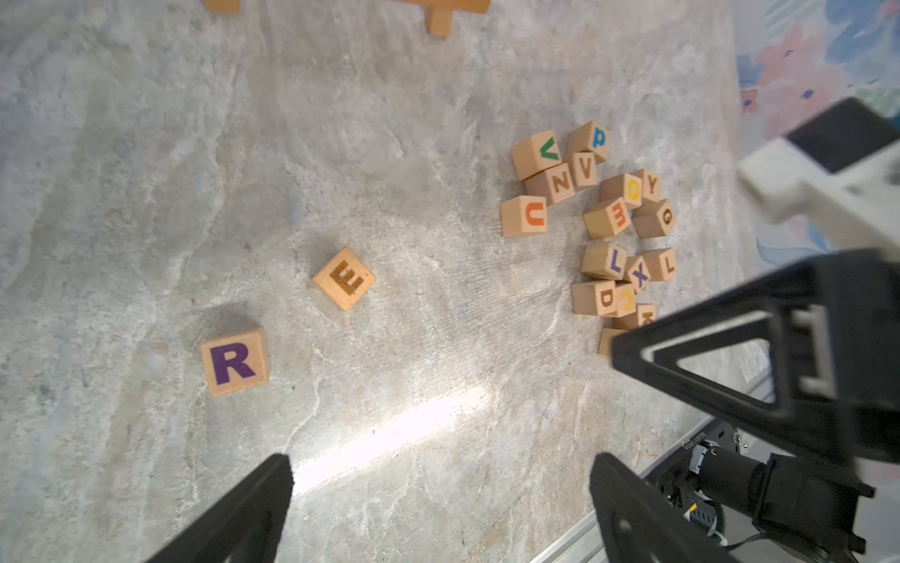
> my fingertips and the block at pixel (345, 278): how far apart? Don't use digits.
Fourteen centimetres
